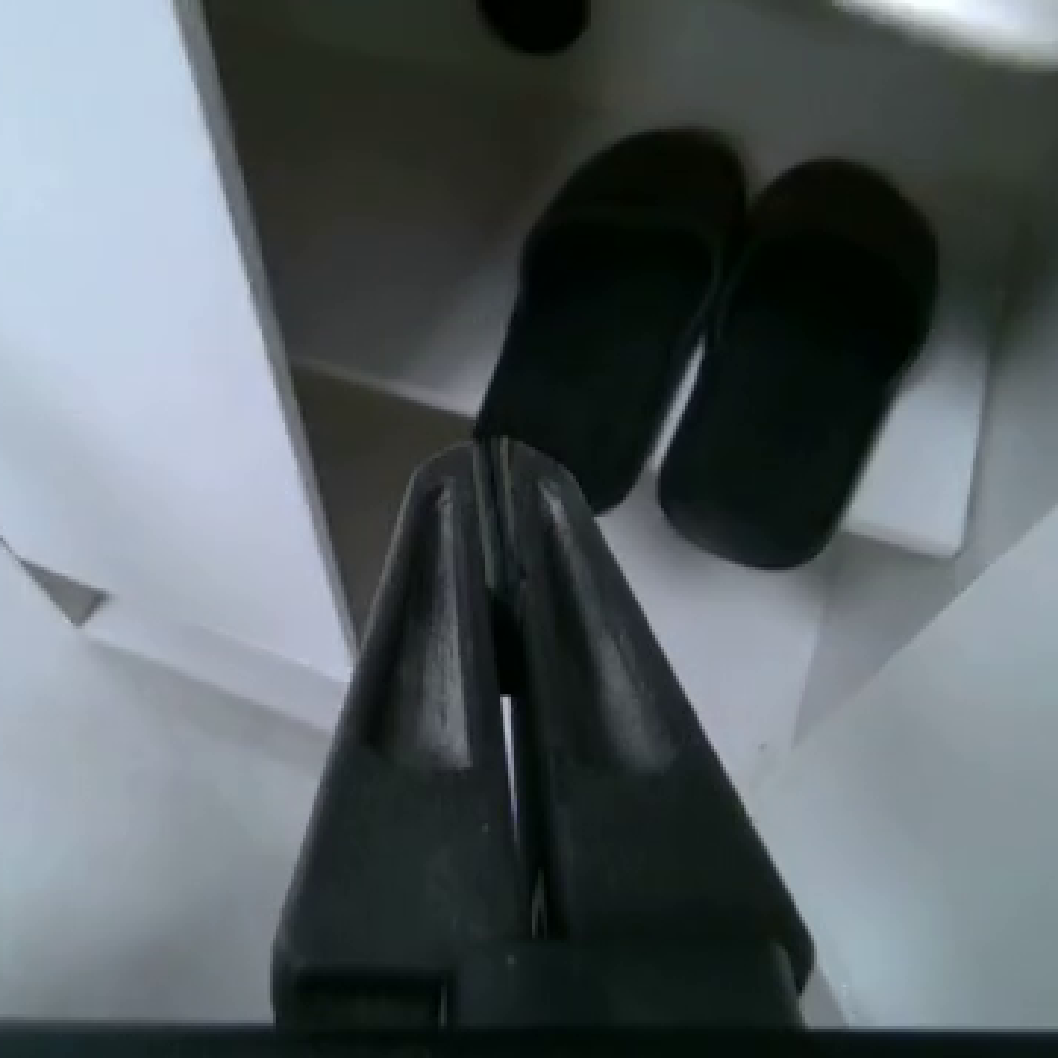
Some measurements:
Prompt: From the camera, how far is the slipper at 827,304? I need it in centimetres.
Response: 40.2 cm.

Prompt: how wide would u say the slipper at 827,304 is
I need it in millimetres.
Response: About 79 mm.

